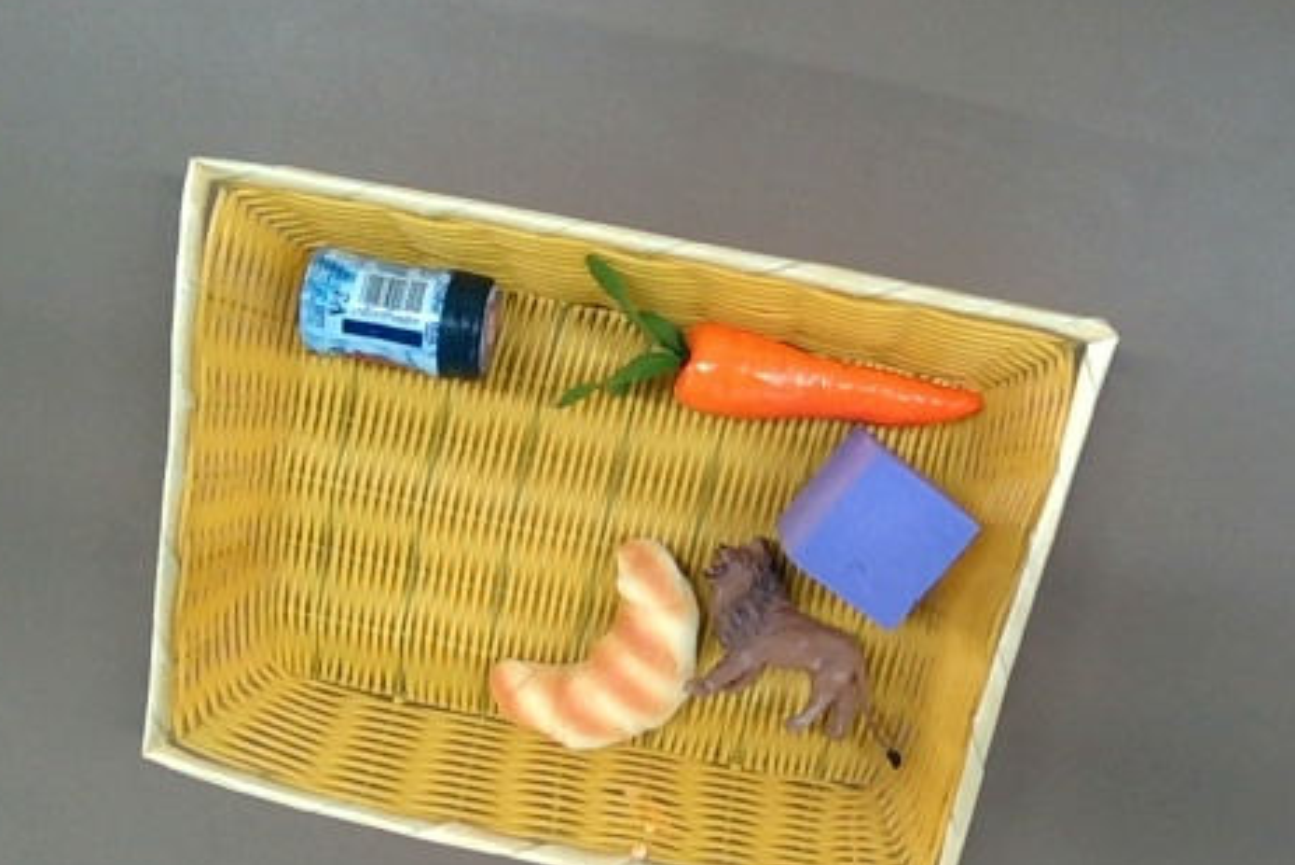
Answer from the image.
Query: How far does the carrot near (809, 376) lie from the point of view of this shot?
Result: The depth is 48.4 cm.
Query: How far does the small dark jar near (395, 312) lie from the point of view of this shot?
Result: The depth is 46.1 cm.
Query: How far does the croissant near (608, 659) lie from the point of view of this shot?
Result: The depth is 52.4 cm.
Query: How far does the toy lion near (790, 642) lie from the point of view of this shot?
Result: The depth is 51.6 cm.
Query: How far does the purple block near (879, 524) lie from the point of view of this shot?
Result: The depth is 47.4 cm.
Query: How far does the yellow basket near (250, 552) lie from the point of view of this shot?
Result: The depth is 52.9 cm.
